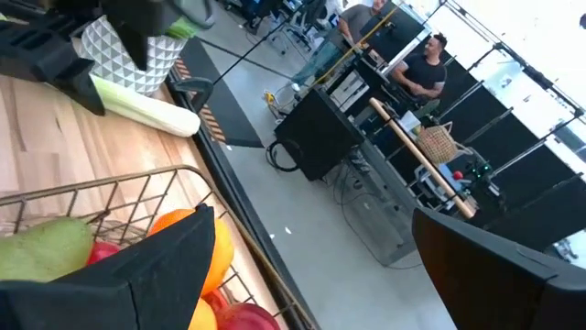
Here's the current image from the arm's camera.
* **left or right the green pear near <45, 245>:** Left
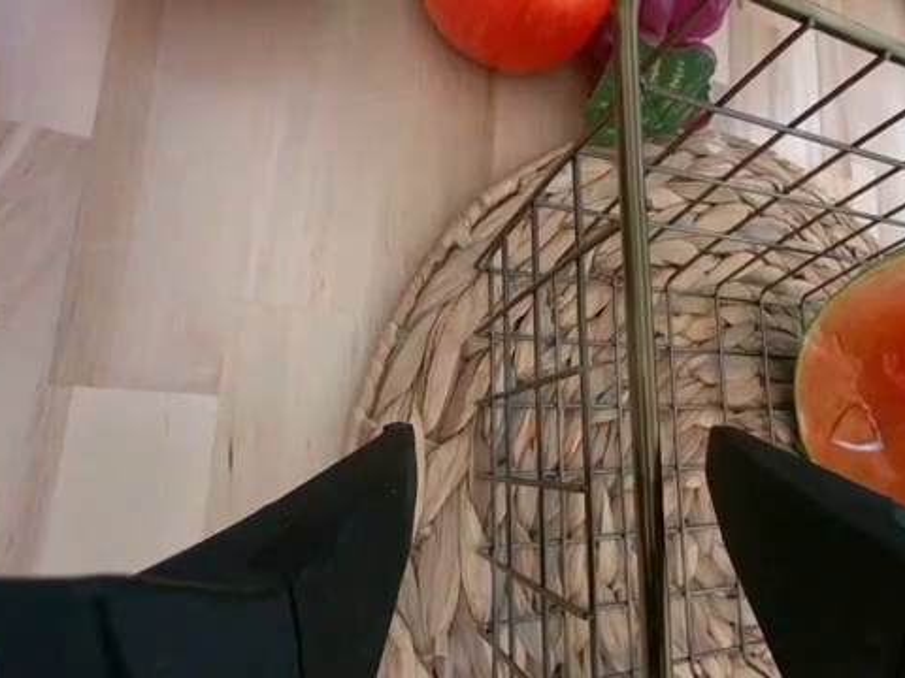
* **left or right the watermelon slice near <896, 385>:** Right
